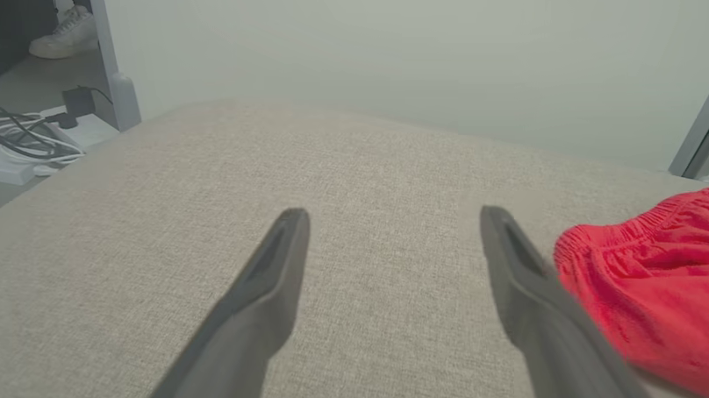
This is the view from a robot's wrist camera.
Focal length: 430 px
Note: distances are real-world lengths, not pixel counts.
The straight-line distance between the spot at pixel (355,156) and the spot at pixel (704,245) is 0.248 m.
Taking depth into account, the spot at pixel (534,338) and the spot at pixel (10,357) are 0.234 m apart.
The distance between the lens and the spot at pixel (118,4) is 0.722 m.
